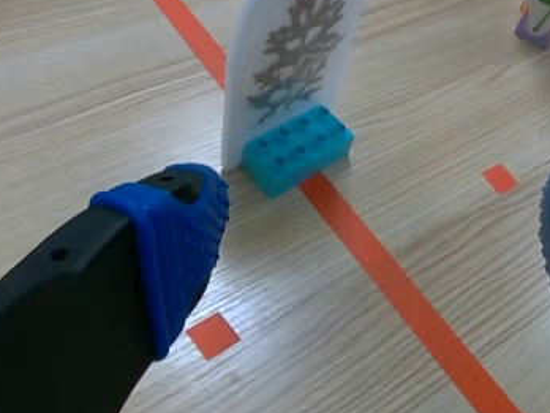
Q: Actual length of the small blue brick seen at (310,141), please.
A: 2.6 inches
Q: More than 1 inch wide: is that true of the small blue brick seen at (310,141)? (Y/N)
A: Y
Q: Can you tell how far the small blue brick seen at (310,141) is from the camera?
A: 15.2 inches
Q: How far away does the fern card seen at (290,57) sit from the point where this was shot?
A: 13.4 inches
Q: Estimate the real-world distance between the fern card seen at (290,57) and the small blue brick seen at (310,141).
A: 2.5 inches
